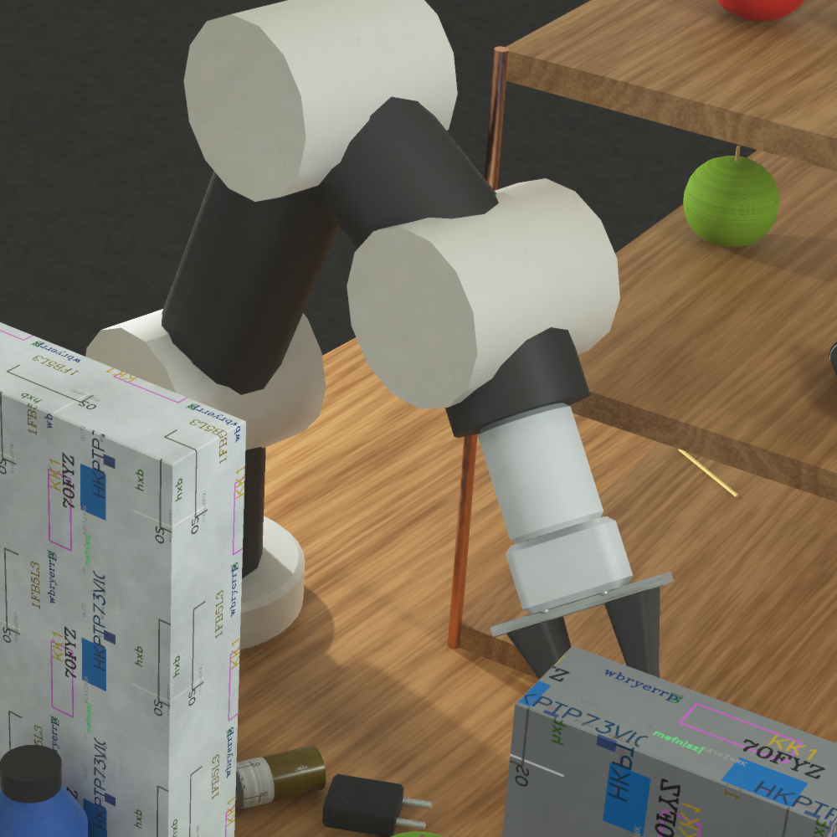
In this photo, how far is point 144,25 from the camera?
16.067 feet

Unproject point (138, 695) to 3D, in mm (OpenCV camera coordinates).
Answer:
(-135, 134, 1177)

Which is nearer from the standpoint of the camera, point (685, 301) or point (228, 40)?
point (228, 40)

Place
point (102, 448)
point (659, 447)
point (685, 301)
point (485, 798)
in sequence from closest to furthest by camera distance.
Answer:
point (102, 448)
point (485, 798)
point (685, 301)
point (659, 447)

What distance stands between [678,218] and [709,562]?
22.8 centimetres

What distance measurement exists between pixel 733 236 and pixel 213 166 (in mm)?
393

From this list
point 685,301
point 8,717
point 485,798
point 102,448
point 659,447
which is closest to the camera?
point 102,448

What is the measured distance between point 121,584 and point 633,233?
10.063 feet

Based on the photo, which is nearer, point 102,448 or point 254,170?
point 102,448

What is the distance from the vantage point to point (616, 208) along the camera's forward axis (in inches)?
166.98

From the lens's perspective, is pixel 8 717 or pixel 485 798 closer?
pixel 8 717

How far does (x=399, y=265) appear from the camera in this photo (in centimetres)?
127.4

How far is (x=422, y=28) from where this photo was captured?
51.24 inches

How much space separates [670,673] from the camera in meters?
1.49

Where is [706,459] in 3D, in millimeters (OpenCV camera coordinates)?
(202, 29, 1718)

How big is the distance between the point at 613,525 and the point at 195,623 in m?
0.25

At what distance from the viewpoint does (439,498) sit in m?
1.68

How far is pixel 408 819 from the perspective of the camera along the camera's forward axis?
1357 millimetres

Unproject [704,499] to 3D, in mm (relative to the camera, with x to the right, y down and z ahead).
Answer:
(196, 55, 1670)

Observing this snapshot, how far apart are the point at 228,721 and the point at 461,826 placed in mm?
209

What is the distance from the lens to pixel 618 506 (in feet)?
5.43

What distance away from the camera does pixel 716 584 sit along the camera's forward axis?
1.58 meters

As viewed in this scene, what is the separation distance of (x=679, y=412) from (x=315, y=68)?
0.970 feet
